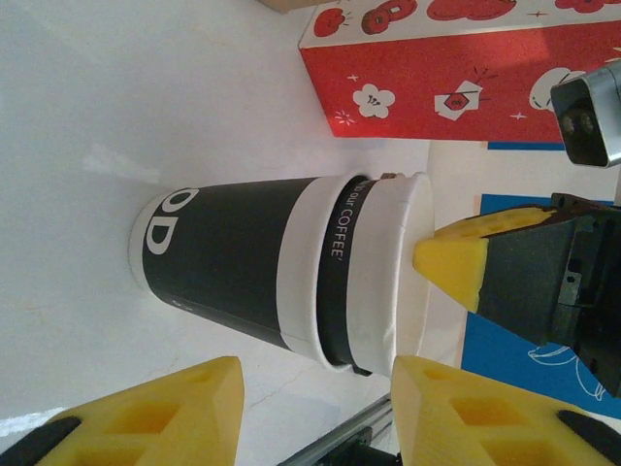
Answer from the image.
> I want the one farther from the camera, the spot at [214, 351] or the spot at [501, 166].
Looks like the spot at [501, 166].
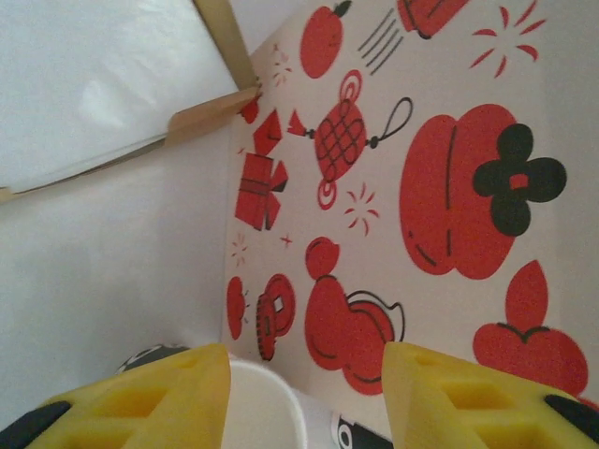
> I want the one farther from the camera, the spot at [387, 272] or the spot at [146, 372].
Looks like the spot at [387, 272].
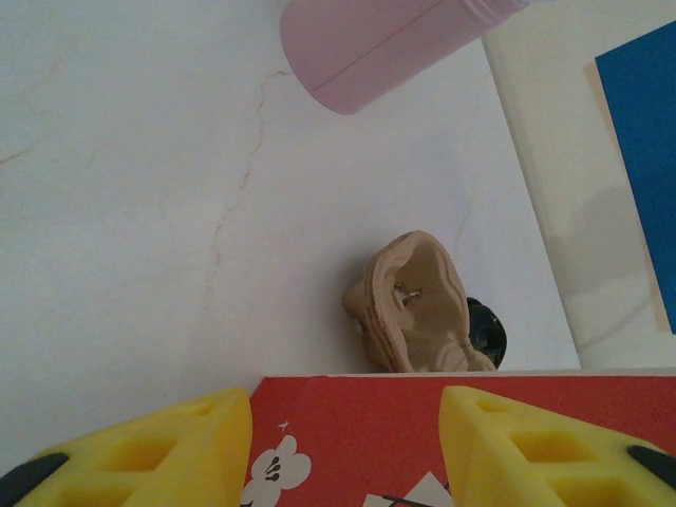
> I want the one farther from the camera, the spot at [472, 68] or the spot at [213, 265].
Looks like the spot at [472, 68].
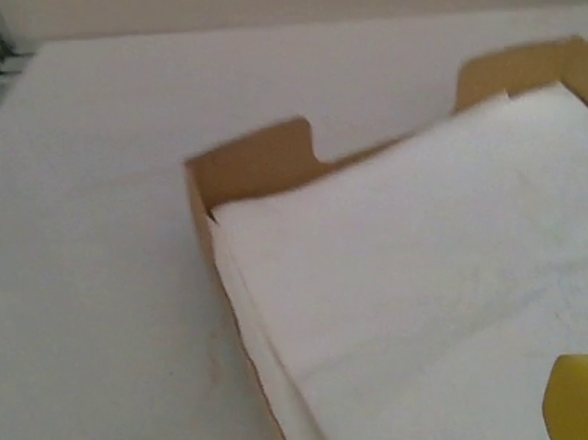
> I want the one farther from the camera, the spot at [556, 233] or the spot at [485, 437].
Looks like the spot at [556, 233].
